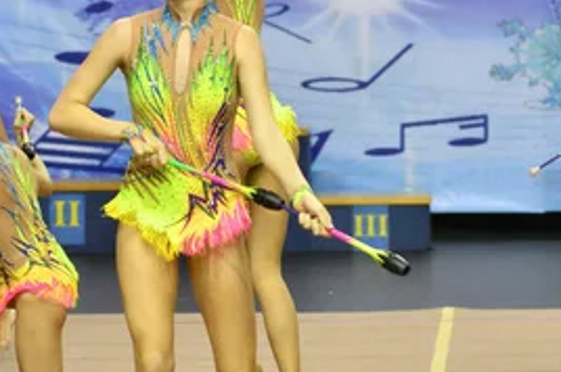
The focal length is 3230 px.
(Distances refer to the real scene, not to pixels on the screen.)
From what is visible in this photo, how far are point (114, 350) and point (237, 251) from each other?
421 centimetres

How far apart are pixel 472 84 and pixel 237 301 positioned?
11033mm

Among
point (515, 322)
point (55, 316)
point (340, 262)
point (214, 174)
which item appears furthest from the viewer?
point (340, 262)

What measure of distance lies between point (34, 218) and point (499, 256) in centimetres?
747

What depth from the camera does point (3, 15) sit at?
1784 cm

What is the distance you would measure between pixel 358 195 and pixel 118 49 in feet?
33.4

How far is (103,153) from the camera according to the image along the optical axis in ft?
58.5

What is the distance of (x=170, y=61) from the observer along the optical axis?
22.2 ft

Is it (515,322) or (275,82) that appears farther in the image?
(275,82)

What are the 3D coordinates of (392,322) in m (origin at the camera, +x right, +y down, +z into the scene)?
(0.42, 0.51, 12.03)

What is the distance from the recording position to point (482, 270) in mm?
15393

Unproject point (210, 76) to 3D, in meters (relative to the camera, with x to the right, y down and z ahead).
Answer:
(-0.15, -0.23, 6.75)

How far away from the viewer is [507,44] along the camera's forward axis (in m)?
17.7

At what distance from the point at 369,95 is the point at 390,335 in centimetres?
640

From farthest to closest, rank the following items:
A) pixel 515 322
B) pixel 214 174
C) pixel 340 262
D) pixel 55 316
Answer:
pixel 340 262, pixel 515 322, pixel 55 316, pixel 214 174

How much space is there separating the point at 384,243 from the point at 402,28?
1.41 meters

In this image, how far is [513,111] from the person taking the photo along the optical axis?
17.7 m

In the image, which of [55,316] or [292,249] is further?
[292,249]

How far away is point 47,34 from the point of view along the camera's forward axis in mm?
17842

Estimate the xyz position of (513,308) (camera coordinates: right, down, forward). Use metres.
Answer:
(0.94, 0.49, 12.94)

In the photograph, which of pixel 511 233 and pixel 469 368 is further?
pixel 511 233

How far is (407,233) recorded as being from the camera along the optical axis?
17004 mm

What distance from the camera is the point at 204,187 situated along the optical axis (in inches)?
267
